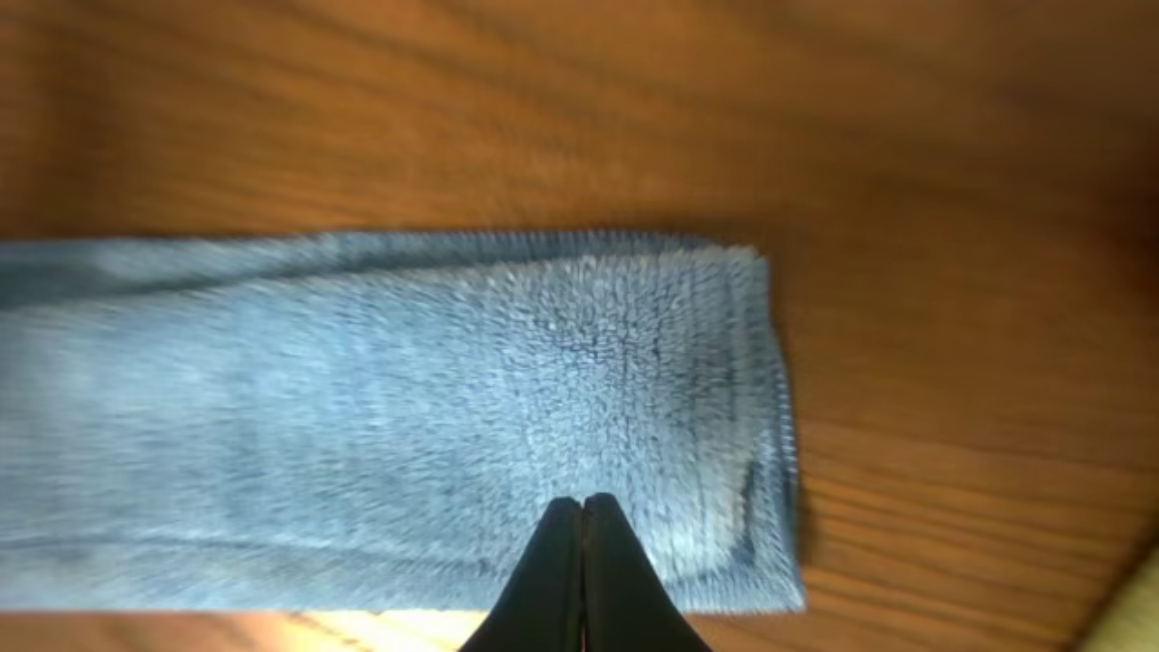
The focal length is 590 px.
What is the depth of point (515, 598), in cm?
6.2
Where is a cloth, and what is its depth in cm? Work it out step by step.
Pixel: (308, 410)
Edges: (402, 234), (402, 607)
Size in the image = 607 - 234 = 373 px
Physical size: about 11.1 cm
Distance = focal length * physical size / size in the image = 590 * 11.1 / 373 = 17.6 cm
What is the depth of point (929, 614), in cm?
15.9
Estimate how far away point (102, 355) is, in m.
0.184
